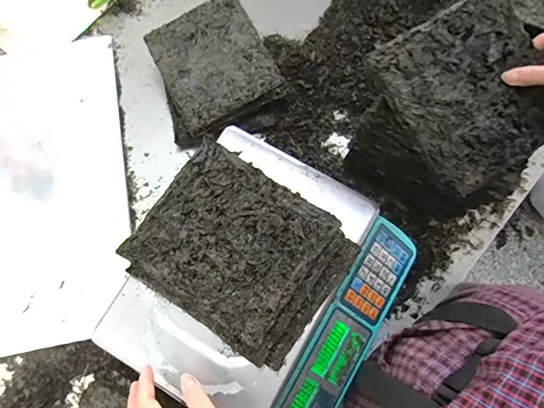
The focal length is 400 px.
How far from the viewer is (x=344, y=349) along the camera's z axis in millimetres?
527

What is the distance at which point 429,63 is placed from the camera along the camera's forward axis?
490 mm

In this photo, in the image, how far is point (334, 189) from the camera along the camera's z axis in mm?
533

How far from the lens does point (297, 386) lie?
0.49m

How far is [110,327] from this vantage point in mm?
466

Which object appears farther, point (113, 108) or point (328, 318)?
point (113, 108)

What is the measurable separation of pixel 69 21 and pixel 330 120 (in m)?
0.55

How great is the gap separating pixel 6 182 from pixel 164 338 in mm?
497

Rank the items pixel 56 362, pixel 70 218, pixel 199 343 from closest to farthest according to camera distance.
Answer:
pixel 199 343 → pixel 56 362 → pixel 70 218

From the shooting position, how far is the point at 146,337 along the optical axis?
46.4cm

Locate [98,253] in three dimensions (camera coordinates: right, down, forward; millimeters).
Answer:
(-298, 86, 671)

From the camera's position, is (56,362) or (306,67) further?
(306,67)

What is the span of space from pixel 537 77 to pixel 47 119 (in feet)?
2.57

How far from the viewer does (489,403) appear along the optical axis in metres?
0.28

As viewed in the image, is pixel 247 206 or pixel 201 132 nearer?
pixel 247 206

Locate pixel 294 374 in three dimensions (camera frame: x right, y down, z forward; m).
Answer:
(0.027, 0.208, 0.477)

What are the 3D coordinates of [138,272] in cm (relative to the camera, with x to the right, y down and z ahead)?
(-15.9, 8.1, 46.4)

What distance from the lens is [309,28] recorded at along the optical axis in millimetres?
815

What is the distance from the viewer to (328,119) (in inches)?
29.25

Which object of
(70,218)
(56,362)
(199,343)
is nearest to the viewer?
(199,343)

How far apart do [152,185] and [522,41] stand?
1.887 ft

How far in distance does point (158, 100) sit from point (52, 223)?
297mm

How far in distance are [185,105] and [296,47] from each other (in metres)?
0.26
